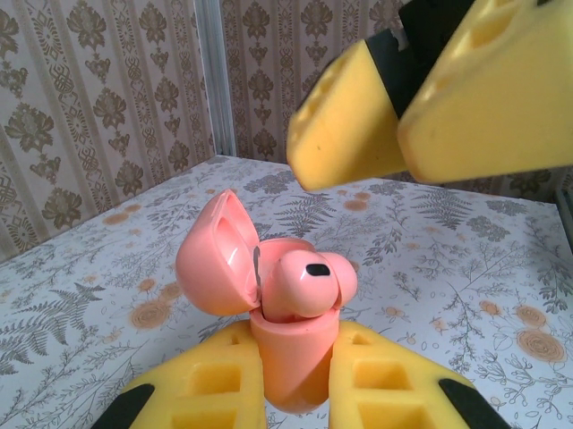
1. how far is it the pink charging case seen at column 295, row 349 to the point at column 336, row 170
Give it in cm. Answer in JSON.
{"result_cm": 7}
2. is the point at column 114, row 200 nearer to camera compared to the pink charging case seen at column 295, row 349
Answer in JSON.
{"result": false}
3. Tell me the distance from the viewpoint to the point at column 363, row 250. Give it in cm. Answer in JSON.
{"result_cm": 48}
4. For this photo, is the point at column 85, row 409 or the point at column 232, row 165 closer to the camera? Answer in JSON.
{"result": "point at column 85, row 409"}
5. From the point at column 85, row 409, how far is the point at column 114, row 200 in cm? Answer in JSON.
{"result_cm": 46}
